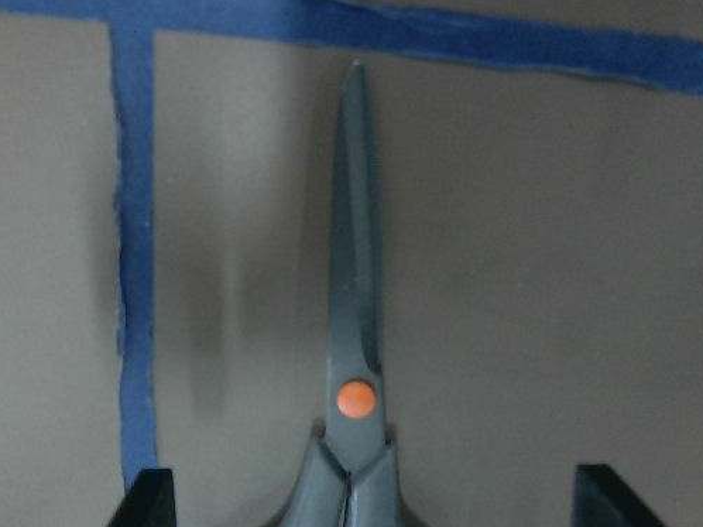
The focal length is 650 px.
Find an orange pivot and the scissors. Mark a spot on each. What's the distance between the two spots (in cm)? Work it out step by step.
Orange pivot: at (357, 399), depth ≈ 17.1 cm
Scissors: at (347, 486), depth ≈ 18.4 cm
Offset in the image plane ≈ 2.7 cm
Depth offset = 18.4 - 17.1 = 1.3 cm
Total distance = √(offset in the image plane² + depth offset²) = √(2.7² + 1.3²) = 3.0 cm
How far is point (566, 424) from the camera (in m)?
0.179
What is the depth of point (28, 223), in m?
0.158
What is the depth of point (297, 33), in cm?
14.1
